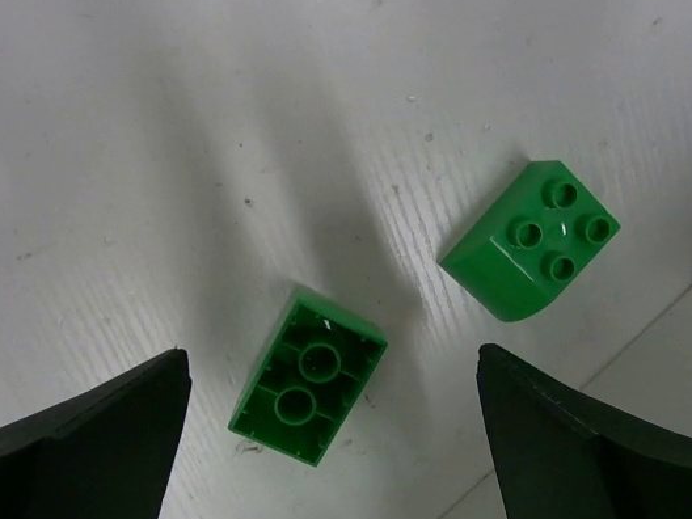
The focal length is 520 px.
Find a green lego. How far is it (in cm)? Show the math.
Location: (536, 237)
Opposite edges: (478, 300), (583, 186)
Span in the image = √((583 − 478)² + (300 − 186)²) = 155 px
Actual span ≈ 4.9 cm
Distance from the camera = focal length × actual span ÷ span in the image = 520 × 4.9 ÷ 155 = 16.4 cm
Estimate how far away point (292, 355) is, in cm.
16.3
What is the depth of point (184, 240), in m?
0.17
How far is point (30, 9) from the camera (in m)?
0.15
